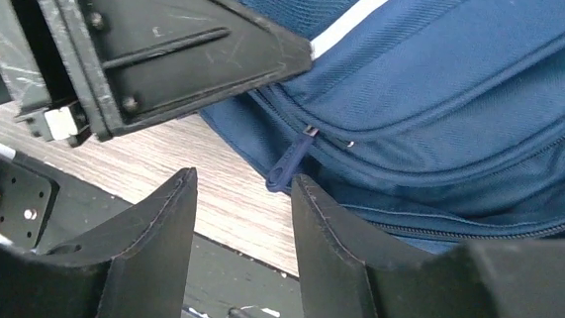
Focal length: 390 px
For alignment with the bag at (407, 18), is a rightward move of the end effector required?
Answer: yes
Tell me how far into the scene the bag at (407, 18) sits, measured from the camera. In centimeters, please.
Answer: 15.2 centimeters
